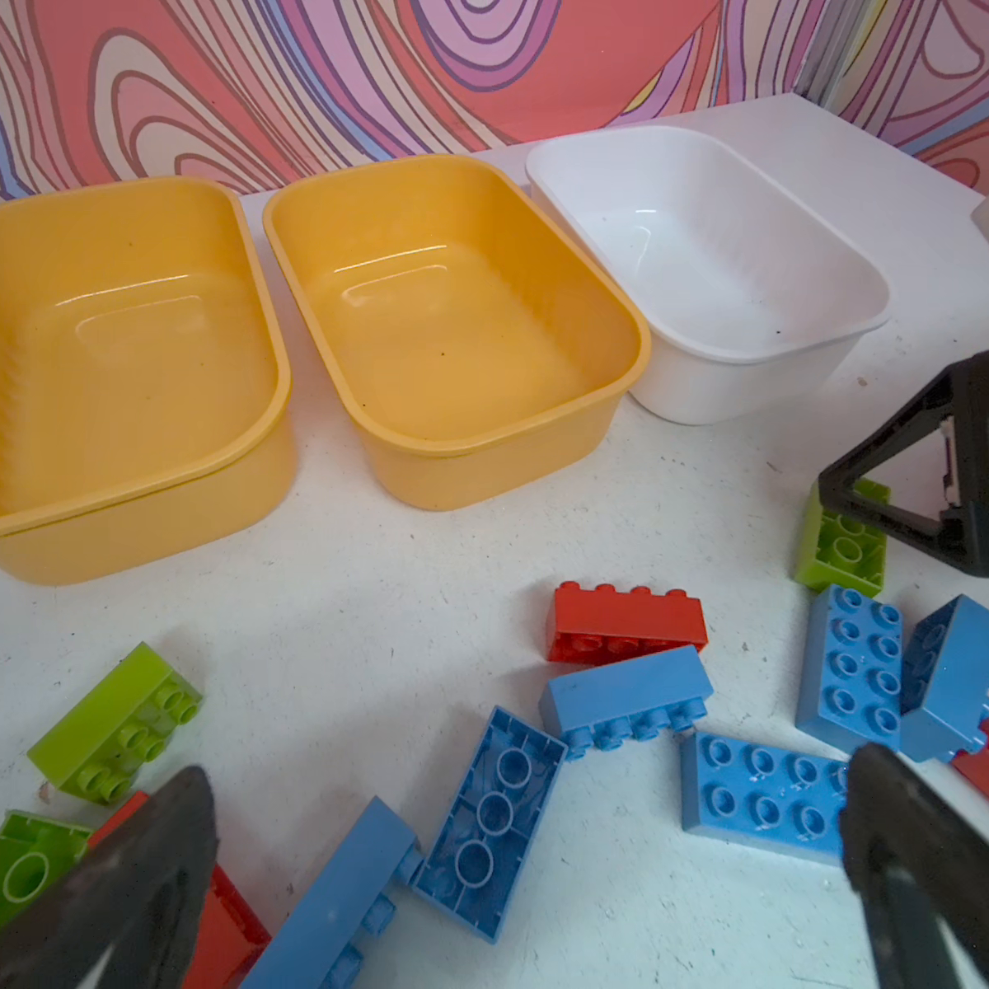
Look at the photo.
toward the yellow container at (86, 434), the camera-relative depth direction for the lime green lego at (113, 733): farther
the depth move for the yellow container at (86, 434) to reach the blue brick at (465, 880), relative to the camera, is closer
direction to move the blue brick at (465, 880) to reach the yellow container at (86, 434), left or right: left
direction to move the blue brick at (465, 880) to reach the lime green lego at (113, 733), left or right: left
